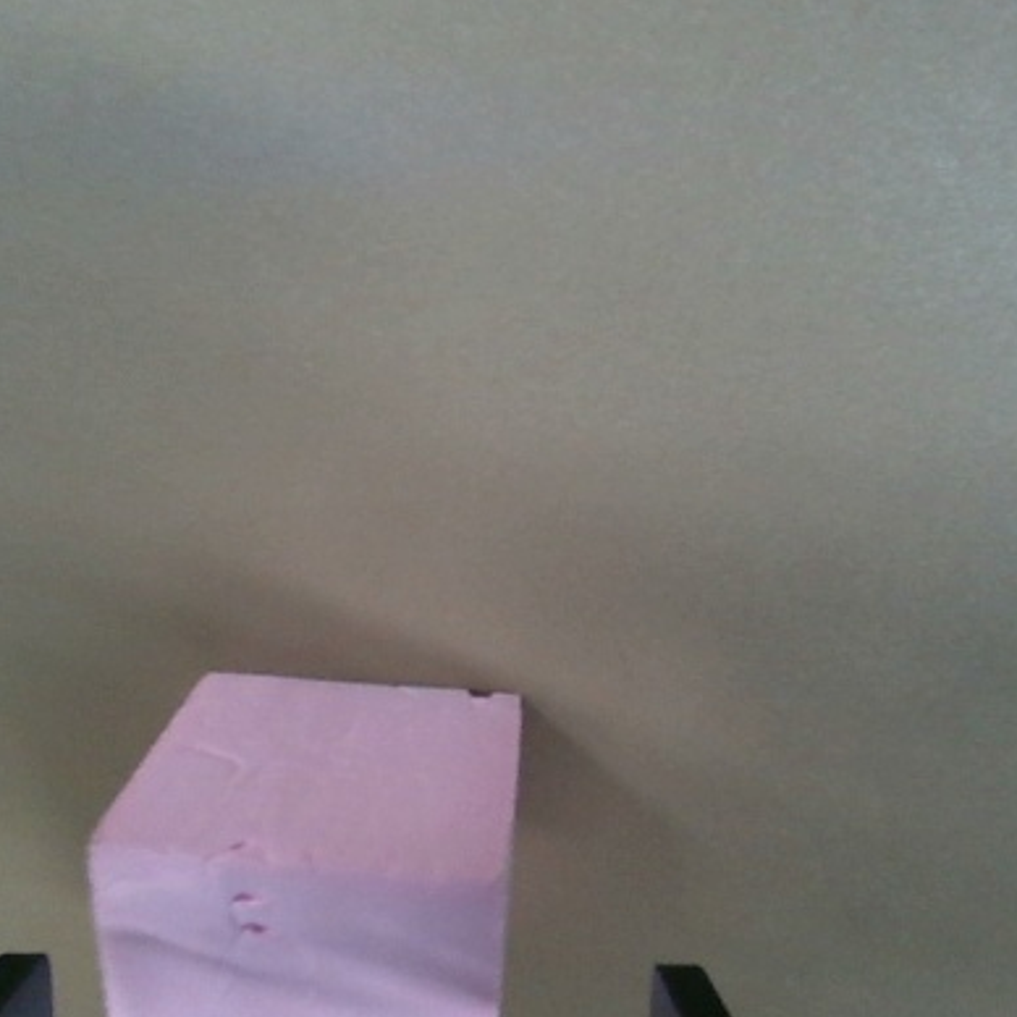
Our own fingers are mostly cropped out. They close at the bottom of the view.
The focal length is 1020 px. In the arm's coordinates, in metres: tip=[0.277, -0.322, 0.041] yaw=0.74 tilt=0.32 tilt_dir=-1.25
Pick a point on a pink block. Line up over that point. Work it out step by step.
Pink block: pixel (313, 913)
Spot straight below the gripper: (353, 1013)
Offset right in the image: about -0.003 m
Offset up in the image: about 0.027 m
Image right, in the arm's axes = (cos(yaw), sin(yaw)) = (cos(0.74), sin(0.74)) = (0.738, 0.674)
Image up, in the arm's axes = (-sin(yaw), cos(yaw)) = (-0.674, 0.738)
Move = offset right * image right + offset up * image up = -0.003 * (0.738, 0.674) + 0.027 * (-0.674, 0.738) = (-0.020, 0.018) m
Goal = tip + move = (0.277, -0.322) + (-0.020, 0.018) = (0.257, -0.304) m
Length of the move = sqrt((-0.020)^2 + 0.018^2) = 0.027 m
Lined up before moving (within 0.02 m)? 0.027 >= 0.02, so no
